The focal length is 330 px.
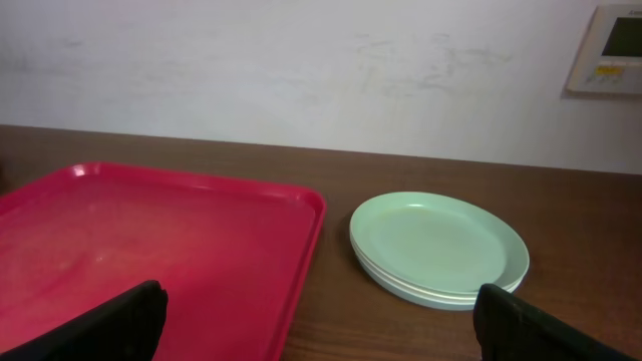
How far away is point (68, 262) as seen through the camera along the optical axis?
0.34 meters

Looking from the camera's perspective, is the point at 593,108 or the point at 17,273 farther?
the point at 593,108

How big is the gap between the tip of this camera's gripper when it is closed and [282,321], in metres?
0.21

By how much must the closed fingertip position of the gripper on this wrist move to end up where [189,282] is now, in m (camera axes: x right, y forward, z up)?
(-0.129, 0.229, -0.068)

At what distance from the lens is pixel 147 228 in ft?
1.30

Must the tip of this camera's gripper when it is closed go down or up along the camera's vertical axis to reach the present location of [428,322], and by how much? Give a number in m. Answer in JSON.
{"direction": "down", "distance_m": 0.095}

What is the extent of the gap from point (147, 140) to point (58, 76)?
21.1 centimetres

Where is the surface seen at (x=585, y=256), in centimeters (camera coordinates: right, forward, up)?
(31.8, 38.3, -9.2)

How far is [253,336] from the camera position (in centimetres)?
27.3

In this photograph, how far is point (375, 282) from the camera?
335 millimetres

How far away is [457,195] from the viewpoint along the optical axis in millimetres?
499

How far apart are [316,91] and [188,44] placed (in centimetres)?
24.2

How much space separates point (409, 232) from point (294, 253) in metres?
0.14

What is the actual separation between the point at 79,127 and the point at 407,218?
0.69 metres

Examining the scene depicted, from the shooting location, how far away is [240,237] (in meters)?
0.39

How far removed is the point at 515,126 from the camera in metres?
0.57

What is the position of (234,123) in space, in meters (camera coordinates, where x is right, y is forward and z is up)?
(-0.164, 0.635, 0.108)

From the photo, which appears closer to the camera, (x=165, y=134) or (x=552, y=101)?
(x=552, y=101)

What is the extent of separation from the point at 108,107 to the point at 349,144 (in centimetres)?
48.9

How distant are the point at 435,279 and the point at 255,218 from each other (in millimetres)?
228

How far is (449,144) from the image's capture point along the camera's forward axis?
0.60m

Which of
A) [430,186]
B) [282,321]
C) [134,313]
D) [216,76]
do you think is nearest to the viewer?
[134,313]

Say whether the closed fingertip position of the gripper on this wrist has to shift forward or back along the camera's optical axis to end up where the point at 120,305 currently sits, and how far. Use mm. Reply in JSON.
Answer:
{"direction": "back", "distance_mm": 19}

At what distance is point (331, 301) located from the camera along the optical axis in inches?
12.23

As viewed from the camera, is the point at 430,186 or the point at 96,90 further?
the point at 96,90

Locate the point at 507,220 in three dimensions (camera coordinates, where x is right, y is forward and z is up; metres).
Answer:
(0.259, 0.443, -0.056)

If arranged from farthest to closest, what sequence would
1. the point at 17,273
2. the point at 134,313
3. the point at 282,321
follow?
the point at 17,273, the point at 282,321, the point at 134,313
